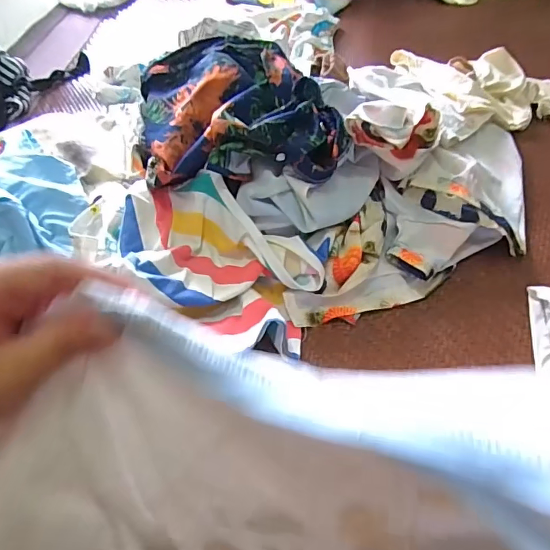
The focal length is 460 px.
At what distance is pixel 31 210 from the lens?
0.56 metres

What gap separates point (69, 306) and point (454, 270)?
44.8cm

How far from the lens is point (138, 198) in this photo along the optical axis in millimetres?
544

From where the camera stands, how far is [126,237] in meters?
0.53

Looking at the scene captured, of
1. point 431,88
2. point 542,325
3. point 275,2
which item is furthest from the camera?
point 275,2

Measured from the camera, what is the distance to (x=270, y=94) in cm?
56.9

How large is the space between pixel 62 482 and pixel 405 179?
480 millimetres

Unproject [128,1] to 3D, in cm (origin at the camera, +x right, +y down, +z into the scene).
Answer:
(-34.7, -64.8, 109.0)

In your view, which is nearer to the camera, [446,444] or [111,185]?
[446,444]

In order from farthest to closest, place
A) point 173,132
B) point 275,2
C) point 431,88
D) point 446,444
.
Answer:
point 275,2 → point 431,88 → point 173,132 → point 446,444

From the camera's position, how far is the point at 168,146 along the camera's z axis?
52.0 centimetres

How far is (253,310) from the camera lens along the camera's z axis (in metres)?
0.49

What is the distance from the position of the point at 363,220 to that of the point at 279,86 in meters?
0.20

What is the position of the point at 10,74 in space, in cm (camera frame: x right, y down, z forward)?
(-47.2, -35.7, 82.1)

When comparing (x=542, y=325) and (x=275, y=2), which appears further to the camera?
(x=275, y=2)

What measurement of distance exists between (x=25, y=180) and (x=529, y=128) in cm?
74.0

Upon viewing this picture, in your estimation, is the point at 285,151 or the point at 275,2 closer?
the point at 285,151

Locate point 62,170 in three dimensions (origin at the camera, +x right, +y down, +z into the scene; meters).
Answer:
(-0.279, -0.138, 0.605)

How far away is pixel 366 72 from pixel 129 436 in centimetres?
61.4

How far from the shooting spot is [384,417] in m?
0.16

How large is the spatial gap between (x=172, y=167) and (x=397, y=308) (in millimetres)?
297

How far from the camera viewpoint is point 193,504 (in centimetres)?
22.6

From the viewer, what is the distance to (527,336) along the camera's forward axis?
1.584 feet
